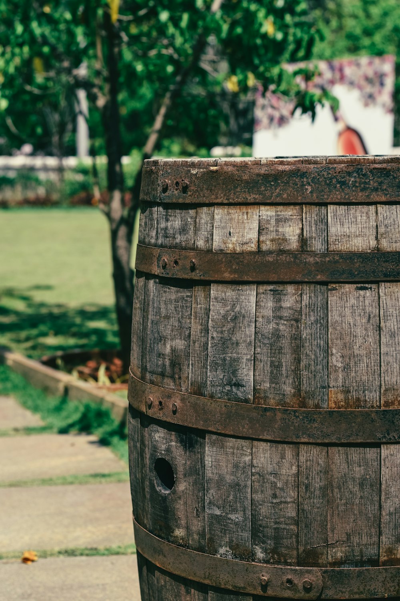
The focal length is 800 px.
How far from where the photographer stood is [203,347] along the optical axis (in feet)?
7.71

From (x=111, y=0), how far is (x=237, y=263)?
9.99ft

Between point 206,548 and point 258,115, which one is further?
point 258,115

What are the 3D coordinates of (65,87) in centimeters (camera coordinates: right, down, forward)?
(-118, -186, 696)

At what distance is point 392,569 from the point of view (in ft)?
7.36

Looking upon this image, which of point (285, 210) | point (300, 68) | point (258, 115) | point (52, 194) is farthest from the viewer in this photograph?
point (52, 194)

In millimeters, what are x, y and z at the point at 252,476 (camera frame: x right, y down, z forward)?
(150, 502, 2273)

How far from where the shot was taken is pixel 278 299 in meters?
2.23

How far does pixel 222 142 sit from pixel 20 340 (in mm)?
27660

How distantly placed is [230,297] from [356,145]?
43.0 feet

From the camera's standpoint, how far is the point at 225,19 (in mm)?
6090

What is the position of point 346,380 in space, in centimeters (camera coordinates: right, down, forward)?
(41, 22, 221)

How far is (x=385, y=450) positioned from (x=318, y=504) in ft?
0.79

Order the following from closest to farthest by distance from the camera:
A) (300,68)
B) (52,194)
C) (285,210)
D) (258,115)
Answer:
(285,210), (300,68), (258,115), (52,194)

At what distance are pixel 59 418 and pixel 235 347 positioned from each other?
3712 mm

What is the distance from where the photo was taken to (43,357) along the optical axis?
22.5ft

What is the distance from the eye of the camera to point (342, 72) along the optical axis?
15.2 metres

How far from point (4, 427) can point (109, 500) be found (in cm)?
153

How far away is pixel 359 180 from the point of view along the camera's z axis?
218 centimetres

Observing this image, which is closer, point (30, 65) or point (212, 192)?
point (212, 192)

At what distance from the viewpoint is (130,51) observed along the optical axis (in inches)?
294

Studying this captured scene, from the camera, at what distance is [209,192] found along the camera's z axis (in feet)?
7.63

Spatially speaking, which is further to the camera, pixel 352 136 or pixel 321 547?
pixel 352 136
